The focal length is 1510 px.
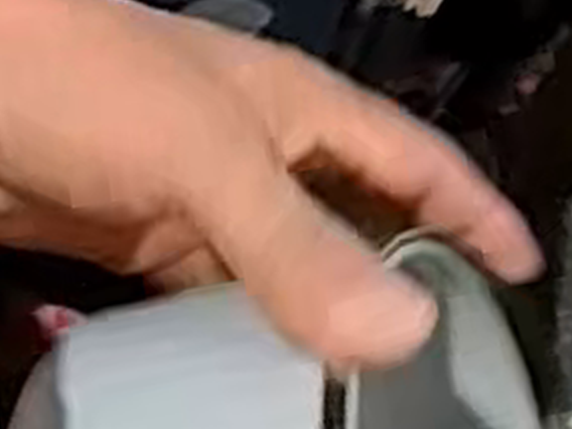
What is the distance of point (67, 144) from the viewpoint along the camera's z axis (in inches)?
11.20

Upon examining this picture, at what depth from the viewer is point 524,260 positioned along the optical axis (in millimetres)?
363

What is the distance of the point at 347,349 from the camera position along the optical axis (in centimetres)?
27.1

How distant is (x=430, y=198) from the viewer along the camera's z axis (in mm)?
345

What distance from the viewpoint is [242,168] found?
0.282 meters

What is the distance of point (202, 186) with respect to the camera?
28.2 cm

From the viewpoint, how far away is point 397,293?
0.881 ft

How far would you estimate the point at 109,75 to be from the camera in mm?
286

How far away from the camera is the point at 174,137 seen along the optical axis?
0.929ft

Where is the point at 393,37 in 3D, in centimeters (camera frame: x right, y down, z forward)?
(2.9, -4.8, 40.5)
